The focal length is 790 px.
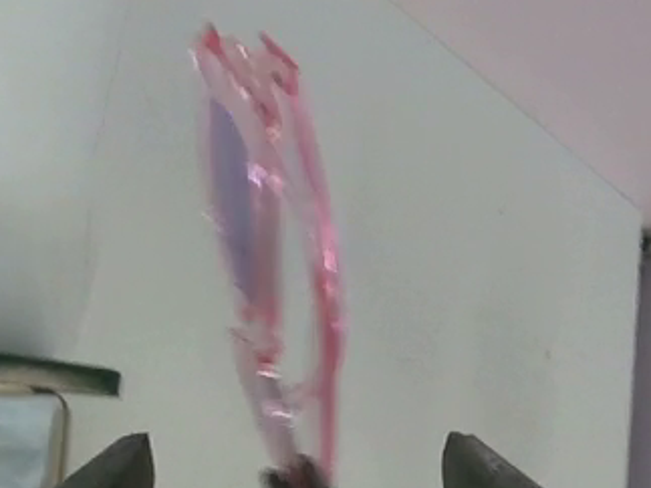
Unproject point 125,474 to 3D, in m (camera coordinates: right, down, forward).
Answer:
(-0.031, 0.036, 0.119)

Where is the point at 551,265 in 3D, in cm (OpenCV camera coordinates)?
(23.3, 2.3, 82.5)

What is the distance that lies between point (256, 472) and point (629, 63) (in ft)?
1.650

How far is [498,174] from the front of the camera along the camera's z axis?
789 mm

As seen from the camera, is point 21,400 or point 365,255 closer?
point 21,400

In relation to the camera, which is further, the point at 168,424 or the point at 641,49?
the point at 641,49

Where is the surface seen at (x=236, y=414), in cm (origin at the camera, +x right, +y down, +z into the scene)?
(-6.1, 11.7, 52.8)

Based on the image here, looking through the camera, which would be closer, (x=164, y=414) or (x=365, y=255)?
(x=164, y=414)

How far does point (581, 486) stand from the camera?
79.3 cm

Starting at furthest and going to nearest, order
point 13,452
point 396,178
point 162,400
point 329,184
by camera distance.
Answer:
1. point 396,178
2. point 329,184
3. point 162,400
4. point 13,452

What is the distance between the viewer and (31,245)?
45.6cm

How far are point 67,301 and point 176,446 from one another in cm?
11.5

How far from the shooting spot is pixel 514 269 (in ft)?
2.562

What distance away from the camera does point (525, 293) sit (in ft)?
2.574

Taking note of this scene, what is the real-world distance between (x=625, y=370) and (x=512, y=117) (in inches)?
12.52

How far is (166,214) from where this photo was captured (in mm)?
523

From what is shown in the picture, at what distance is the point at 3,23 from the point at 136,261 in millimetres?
158

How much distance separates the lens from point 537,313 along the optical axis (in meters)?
0.792

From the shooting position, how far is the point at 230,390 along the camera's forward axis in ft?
1.735

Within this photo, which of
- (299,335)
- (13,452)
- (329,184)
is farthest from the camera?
(329,184)

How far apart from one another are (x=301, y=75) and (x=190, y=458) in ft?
1.011

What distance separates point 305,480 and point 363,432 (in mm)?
385

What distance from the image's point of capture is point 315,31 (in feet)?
2.138
